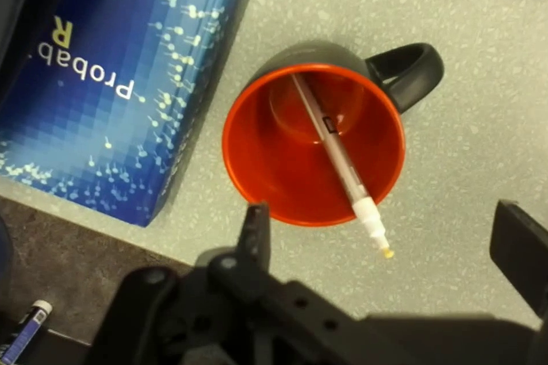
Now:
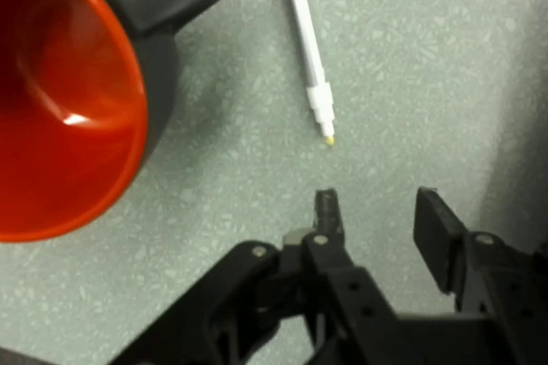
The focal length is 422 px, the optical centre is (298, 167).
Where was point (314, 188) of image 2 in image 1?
[455, 176]
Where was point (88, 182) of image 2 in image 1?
[332, 184]
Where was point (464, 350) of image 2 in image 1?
on the gripper
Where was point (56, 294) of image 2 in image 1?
hidden
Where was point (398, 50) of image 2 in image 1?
[531, 80]
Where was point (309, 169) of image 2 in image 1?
[453, 163]
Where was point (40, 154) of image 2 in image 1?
[289, 163]
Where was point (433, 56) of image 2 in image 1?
out of view
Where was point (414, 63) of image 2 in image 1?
[542, 89]
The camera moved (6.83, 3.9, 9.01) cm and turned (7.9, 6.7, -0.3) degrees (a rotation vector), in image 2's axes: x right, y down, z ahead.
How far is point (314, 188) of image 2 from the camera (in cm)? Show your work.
In image 1: (455, 176)
Lens distortion: small
Corrected for the turn = (455, 176) rotated by (-7.9, -6.7, 0.3) degrees = (402, 234)
Disparity in x = 402 − 314 = 88 px
Pixels from centre = 402 − 298 = 104 px
Depth = (focal length × move right − pixels from centre × move ahead) ÷ disparity = (422 × 6.83 − 104 × 9.01) ÷ 88 = (2882.26 − 937.04) ÷ 88 = 1945.22 ÷ 88 = 22.1 cm
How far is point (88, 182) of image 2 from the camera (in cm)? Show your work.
In image 1: (332, 184)
Lens distortion: small
Corrected for the turn = (332, 184) rotated by (-7.9, -6.7, 0.3) degrees = (282, 243)
Disparity in x = 282 − 88 = 194 px
Pixels from centre = 282 − 298 = -16 px
Depth = (focal length × move right − pixels from centre × move ahead) ÷ disparity = (422 × 6.83 − (-16) × 9.01) ÷ 194 = (2882.26 − (-144.16)) ÷ 194 = 3026.42 ÷ 194 = 15.6 cm
